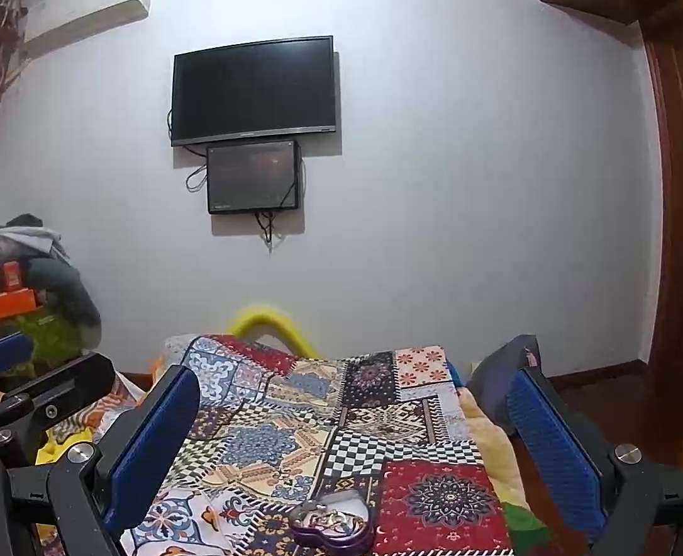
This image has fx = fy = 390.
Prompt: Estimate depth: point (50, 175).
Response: approximately 1.59 meters

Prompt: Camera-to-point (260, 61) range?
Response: approximately 1.45 meters

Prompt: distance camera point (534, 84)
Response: approximately 1.51 meters

